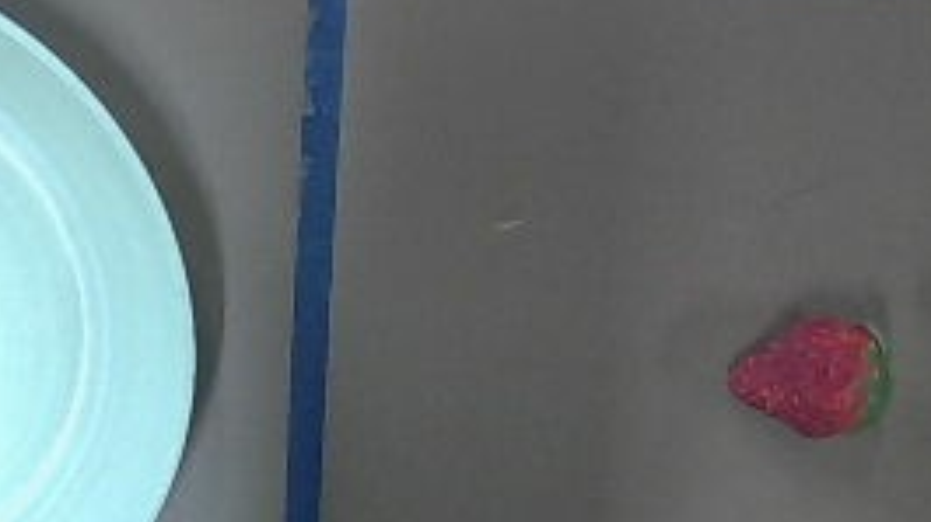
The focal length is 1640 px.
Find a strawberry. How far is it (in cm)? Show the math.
Position in the image: (813, 376)
Edge pixels: (739, 397), (885, 361)
Apparent size = √((885 − 739)² + (397 − 361)²) = 150 px
Physical size ≈ 3.7 cm
Distance = focal length × physical size ÷ apparent size = 1640 × 3.7 ÷ 150 = 40.5 cm
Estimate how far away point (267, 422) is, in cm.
44.4
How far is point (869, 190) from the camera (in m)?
0.428
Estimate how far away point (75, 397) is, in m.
0.433
